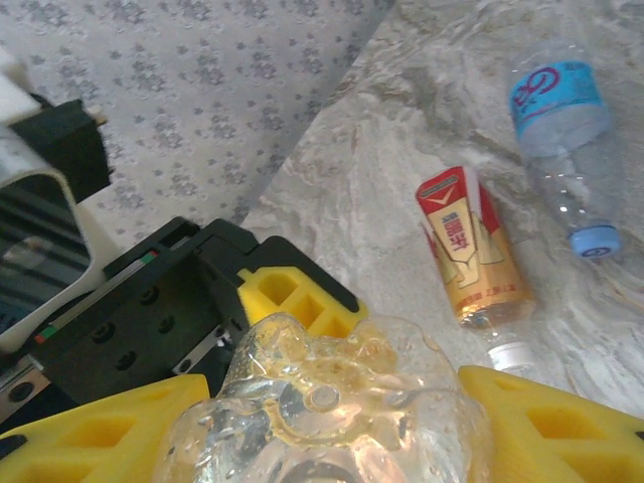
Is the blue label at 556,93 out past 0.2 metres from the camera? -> Yep
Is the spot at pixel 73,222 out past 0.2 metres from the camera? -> Nope
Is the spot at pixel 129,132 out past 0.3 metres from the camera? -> Yep
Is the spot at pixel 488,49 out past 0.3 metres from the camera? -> Yep
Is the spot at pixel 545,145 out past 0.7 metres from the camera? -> Nope
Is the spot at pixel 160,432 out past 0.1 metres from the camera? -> Nope
